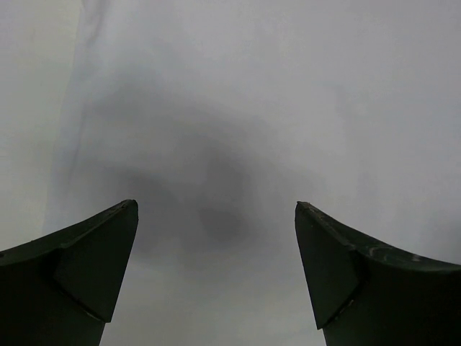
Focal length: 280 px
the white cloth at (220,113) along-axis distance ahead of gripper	8 centimeters
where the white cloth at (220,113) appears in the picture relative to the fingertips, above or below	above
